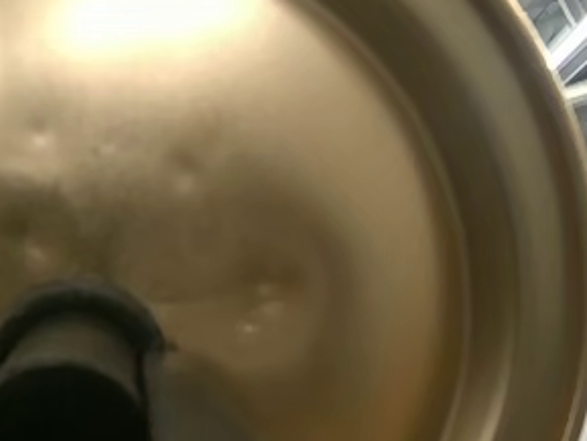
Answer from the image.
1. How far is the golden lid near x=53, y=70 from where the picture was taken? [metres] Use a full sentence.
The golden lid near x=53, y=70 appears at a camera distance of 0.131 meters.
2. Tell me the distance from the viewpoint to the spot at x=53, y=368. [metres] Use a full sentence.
Seen from the camera, the spot at x=53, y=368 lies at a depth of 0.103 meters.
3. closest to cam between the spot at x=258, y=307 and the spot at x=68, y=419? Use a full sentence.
Of the spot at x=258, y=307 and the spot at x=68, y=419, nearest the camera position is the spot at x=68, y=419.
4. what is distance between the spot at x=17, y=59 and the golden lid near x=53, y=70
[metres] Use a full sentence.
The golden lid near x=53, y=70 lies at a distance from the spot at x=17, y=59 of about 0.007 meters.
